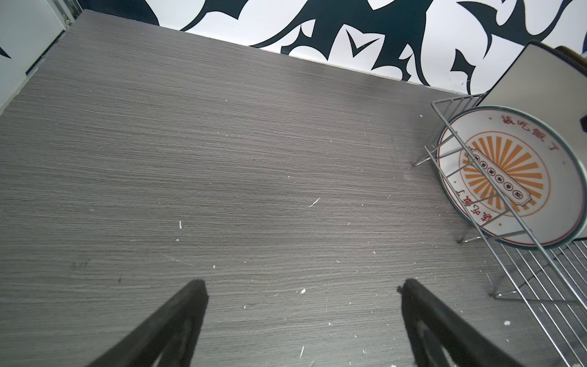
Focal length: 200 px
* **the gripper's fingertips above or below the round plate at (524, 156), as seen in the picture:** Below.
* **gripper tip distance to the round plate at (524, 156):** 34.4 centimetres.
